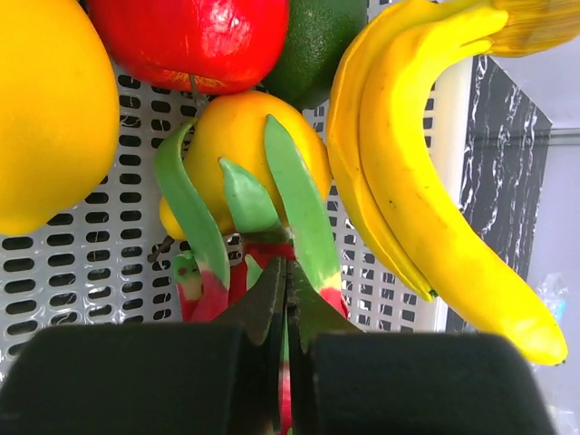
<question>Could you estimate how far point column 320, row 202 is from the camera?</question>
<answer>14.8 cm from the camera.</answer>
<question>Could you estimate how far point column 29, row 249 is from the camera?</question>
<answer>15.4 cm from the camera.</answer>
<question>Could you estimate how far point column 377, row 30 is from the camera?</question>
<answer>16.1 cm from the camera.</answer>
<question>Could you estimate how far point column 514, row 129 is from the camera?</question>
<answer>56.0 cm from the camera.</answer>
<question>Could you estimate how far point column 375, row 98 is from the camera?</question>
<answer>14.7 cm from the camera.</answer>
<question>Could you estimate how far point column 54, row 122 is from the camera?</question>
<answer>10.6 cm from the camera.</answer>
